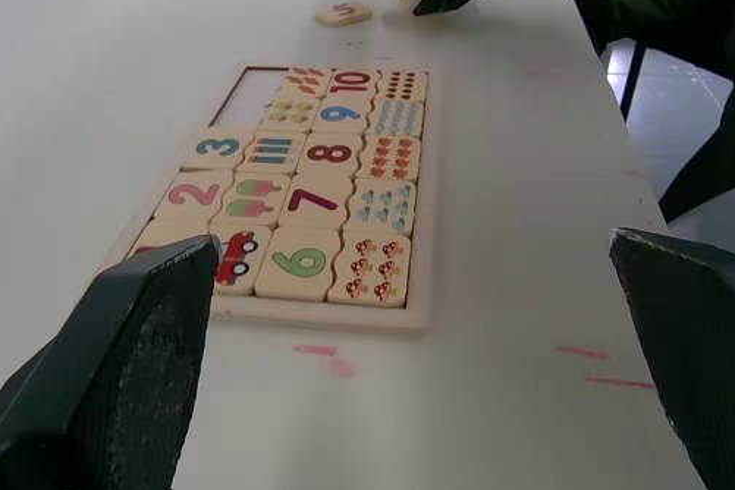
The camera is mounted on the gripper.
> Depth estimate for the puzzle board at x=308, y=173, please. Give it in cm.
26.8 cm
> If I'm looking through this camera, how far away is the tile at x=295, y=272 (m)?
0.219 m
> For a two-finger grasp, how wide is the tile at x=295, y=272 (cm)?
2.5 cm
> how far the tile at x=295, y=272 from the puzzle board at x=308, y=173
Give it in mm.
63 mm
